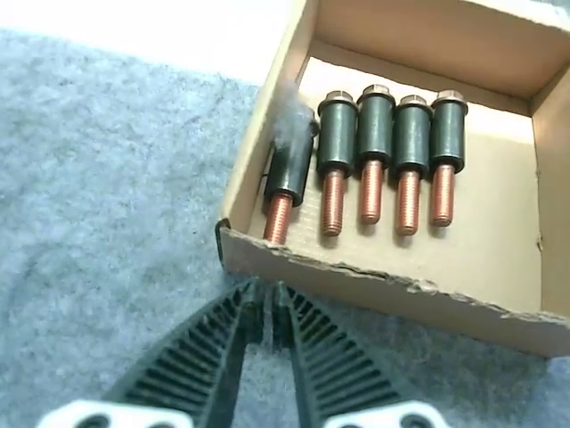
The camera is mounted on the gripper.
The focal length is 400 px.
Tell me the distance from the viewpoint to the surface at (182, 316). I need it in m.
0.161 meters or so.
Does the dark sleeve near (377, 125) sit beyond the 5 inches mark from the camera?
Yes
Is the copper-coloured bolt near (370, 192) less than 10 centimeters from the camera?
No
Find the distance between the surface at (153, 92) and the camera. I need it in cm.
It's roughly 20.6 centimeters from the lens.
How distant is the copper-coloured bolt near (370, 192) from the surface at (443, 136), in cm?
Best guess: 5.0 centimeters.
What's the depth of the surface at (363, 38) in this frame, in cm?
About 23.1 centimeters.
